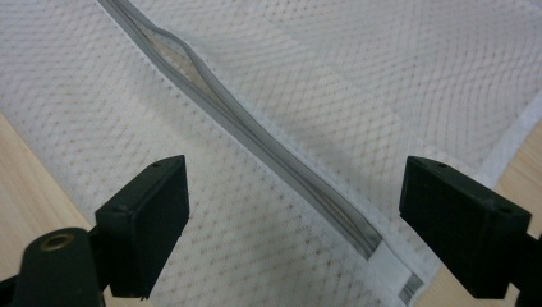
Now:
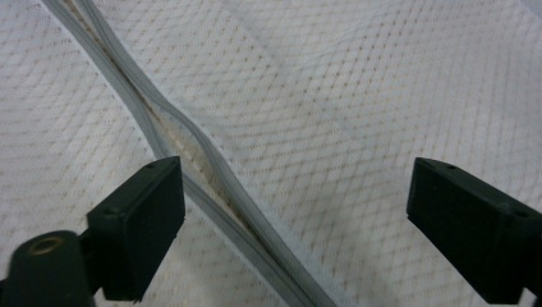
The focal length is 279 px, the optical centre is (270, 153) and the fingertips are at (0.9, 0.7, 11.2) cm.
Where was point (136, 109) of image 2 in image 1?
[136, 36]
